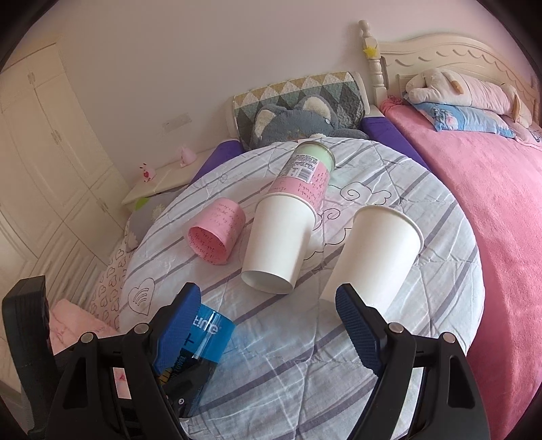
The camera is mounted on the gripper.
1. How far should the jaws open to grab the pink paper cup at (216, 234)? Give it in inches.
2.4
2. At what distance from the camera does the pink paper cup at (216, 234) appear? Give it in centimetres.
23.2
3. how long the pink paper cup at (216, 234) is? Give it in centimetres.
8.8
